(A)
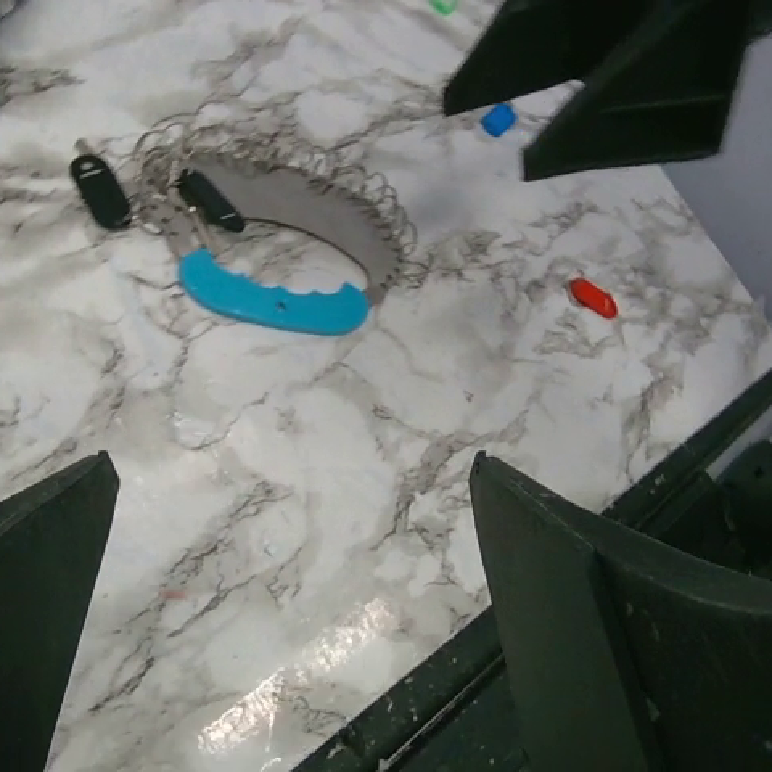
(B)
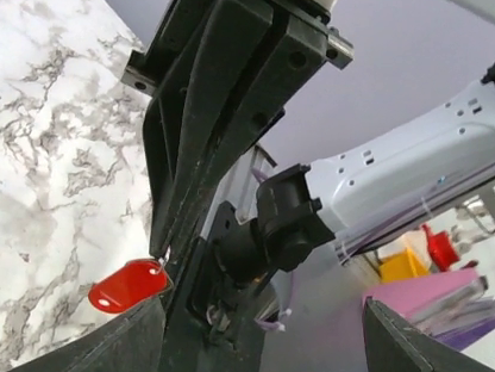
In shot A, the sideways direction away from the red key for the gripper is left.
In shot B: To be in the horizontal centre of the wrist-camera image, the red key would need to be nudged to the right.
